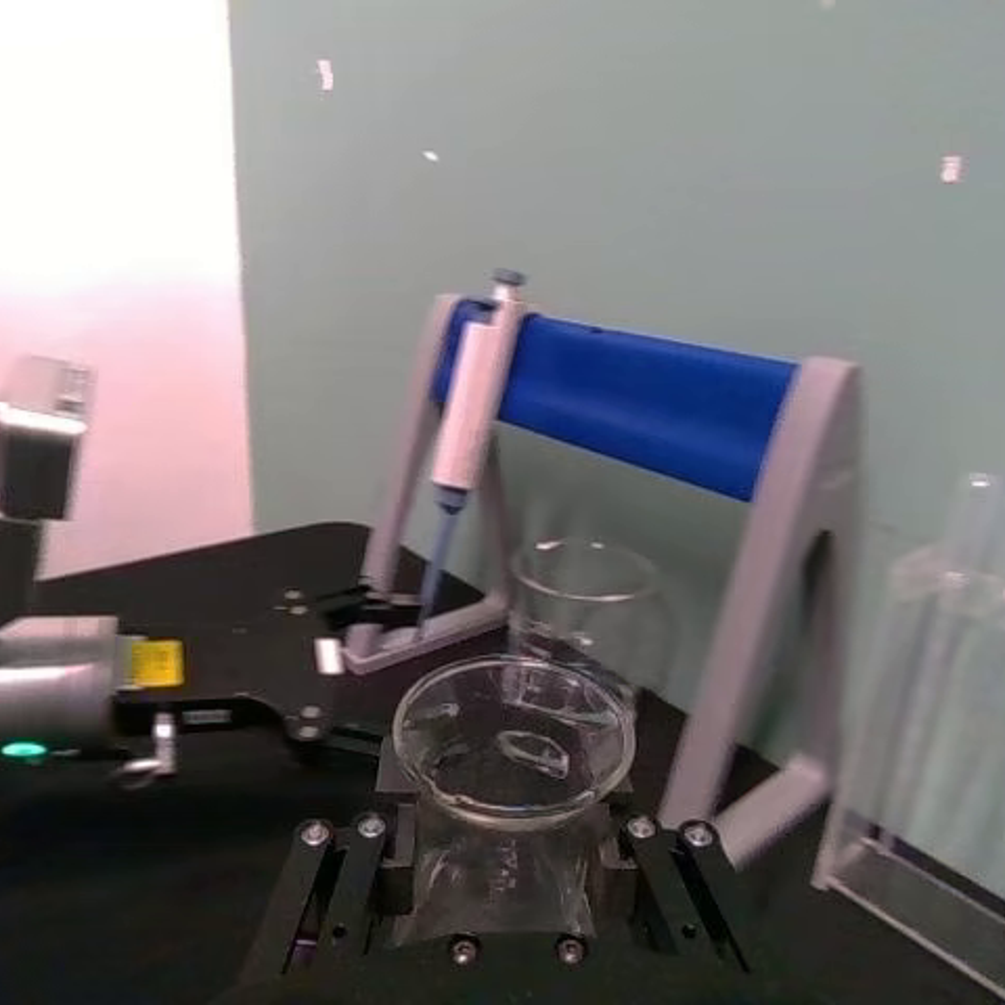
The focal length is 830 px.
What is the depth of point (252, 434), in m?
1.093
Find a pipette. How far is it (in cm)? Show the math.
Location: (482, 365)
Edges: (420, 633), (504, 270)
Size in the image = sqrt((504 - 420)**2 + (633 - 270)**2) = 373 px
Actual size ~ 22.1 cm
Depth = focal length * actual size / size in the image = 830 * 22.1 / 373 = 49.2 cm
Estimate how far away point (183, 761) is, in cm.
50.0
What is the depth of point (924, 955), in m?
0.391
